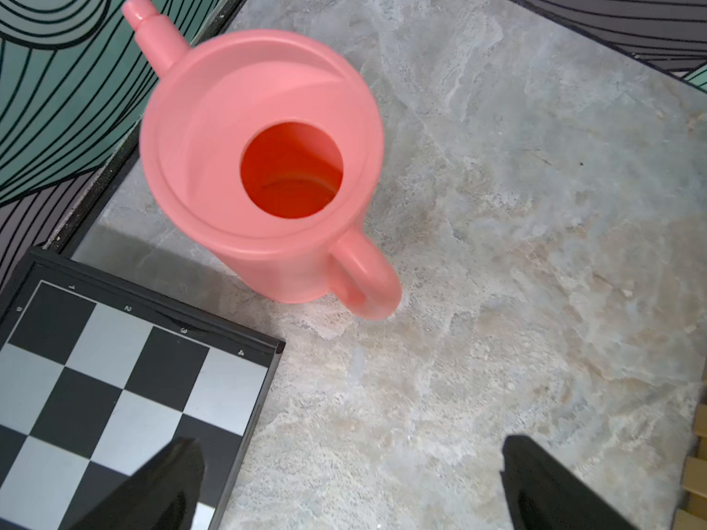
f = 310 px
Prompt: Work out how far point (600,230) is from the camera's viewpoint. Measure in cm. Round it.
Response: 26

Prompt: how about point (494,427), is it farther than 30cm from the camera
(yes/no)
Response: no

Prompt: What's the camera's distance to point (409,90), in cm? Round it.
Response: 28

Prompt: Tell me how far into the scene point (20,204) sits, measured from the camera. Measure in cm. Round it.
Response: 24

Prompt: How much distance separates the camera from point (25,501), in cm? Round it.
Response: 16

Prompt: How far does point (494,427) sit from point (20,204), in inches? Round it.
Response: 15

